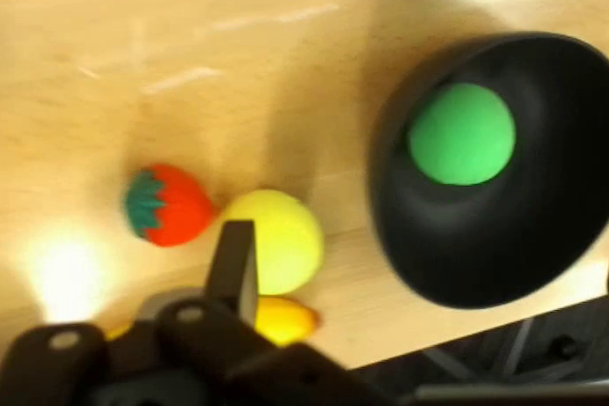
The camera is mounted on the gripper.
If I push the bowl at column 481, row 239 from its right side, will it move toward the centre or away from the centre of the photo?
toward the centre
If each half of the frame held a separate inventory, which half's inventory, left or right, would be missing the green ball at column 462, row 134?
left
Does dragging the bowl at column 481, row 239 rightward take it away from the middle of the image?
yes
